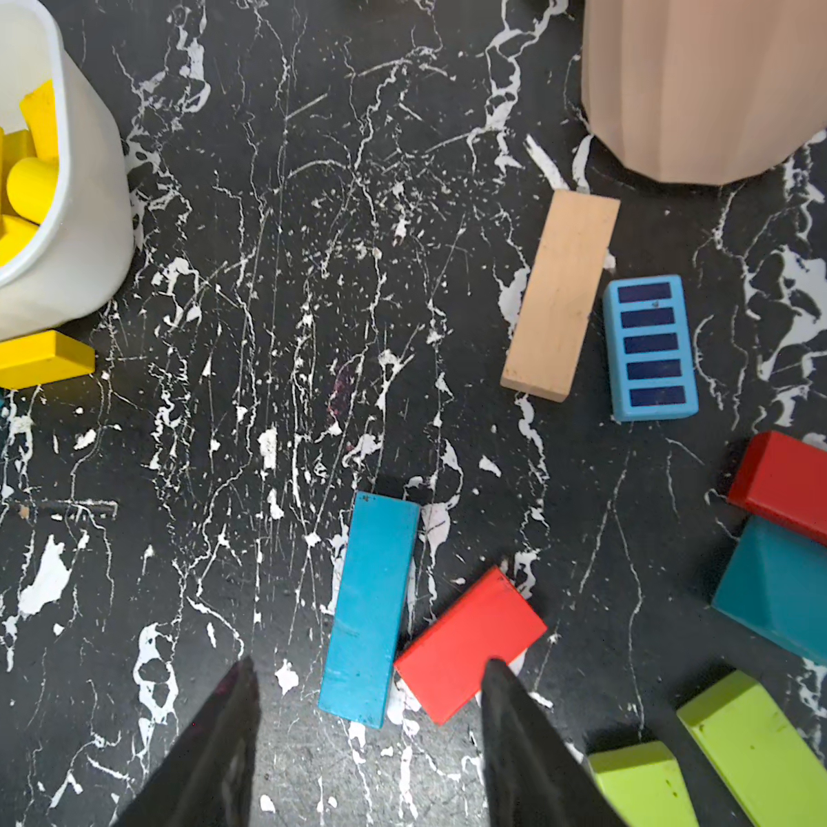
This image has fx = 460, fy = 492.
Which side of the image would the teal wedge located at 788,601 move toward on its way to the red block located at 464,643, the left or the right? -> Left.
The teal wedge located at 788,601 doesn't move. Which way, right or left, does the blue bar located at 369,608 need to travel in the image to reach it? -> Right.
